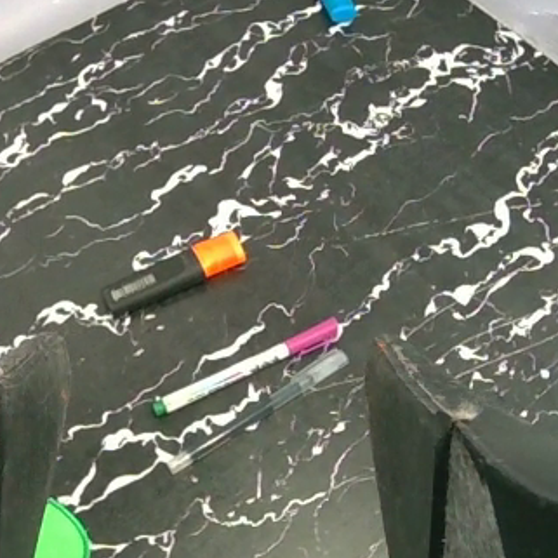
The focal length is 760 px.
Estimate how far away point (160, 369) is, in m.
0.52
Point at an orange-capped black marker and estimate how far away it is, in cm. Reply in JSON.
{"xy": [212, 254], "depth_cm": 55.4}
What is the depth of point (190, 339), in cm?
53.4
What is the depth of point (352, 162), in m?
0.62
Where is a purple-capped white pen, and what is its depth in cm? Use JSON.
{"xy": [320, 336], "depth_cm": 53.0}
